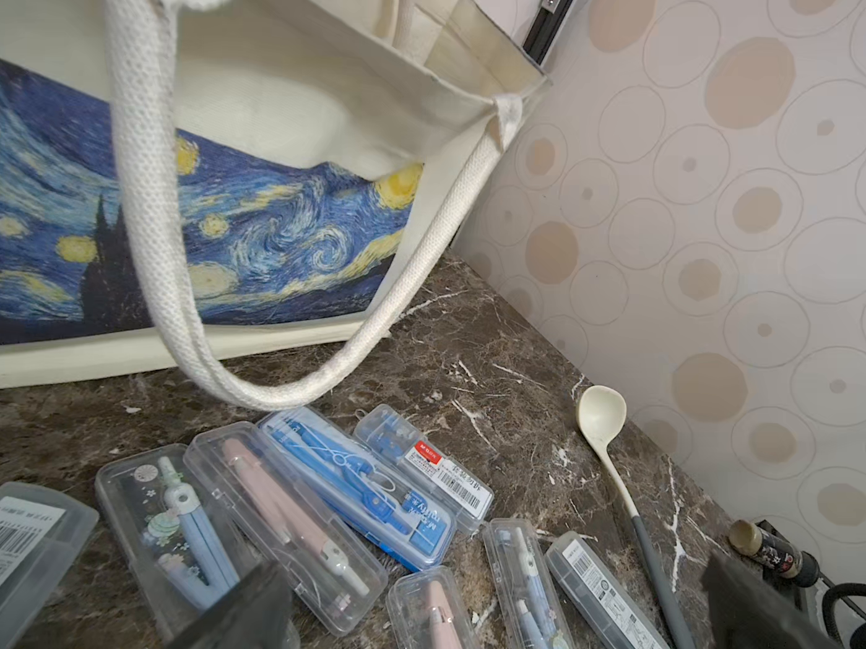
- the canvas bag at [291, 55] distance from fingertips: 20.7 cm
- L/R of the frosted plastic compass case at [299, 535] w.r.t. gripper: left
- fingertips to the frosted plastic compass case at [299, 535] along approach axis: 11.1 cm
